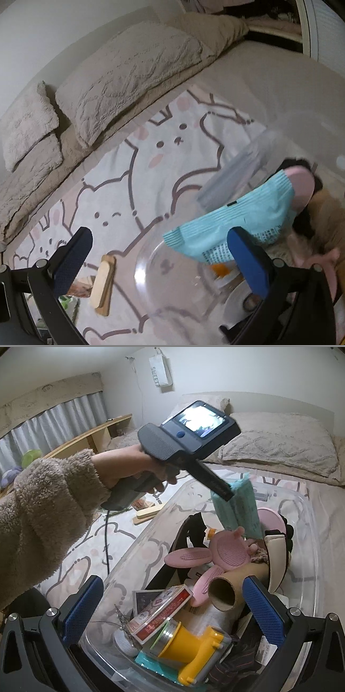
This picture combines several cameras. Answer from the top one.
What's the distance from my viewpoint to the surface at [68, 174]? Tell me briefly.
The surface at [68, 174] has a depth from the camera of 22.2 inches.
Verify: the wooden block seen at [104, 281] has smaller depth from the camera than the surface at [278, 122]. True or false?
True
Depth estimate for the snack packet seen at [80, 286], please. Tell me briefly.
Measured from the camera, the snack packet seen at [80, 286] is 11.4 inches away.
